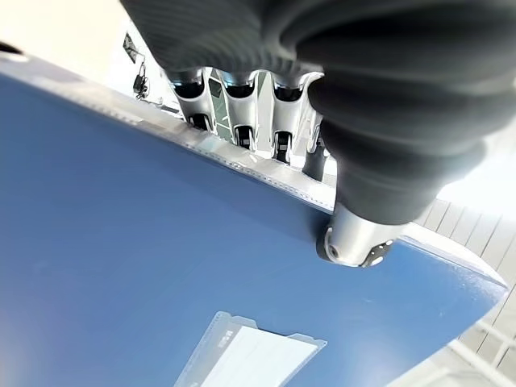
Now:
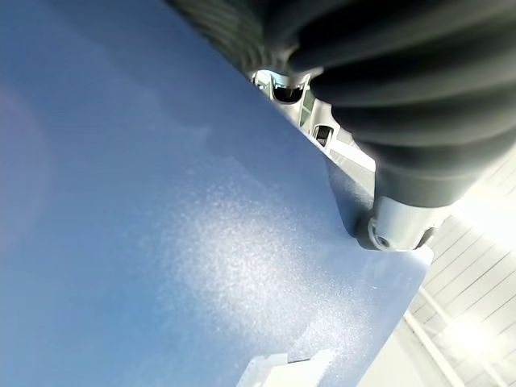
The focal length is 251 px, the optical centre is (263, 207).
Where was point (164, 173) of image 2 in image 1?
out of view
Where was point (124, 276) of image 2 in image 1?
out of view
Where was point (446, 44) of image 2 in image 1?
on the gripper
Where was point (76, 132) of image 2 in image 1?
out of view
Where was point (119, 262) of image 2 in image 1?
out of view
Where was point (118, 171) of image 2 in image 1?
out of view
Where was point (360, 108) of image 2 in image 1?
on the gripper
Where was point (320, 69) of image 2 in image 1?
on the gripper
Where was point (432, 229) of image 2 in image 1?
on the gripper
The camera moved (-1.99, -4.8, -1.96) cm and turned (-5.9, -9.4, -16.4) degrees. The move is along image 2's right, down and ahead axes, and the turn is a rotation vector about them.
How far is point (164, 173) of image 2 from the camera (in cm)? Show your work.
Same point in image 1: out of view, so can't triangulate
Depth ~ 8.4 cm
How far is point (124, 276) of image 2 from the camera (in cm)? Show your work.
Same point in image 1: out of view, so can't triangulate
Depth ~ 8.7 cm
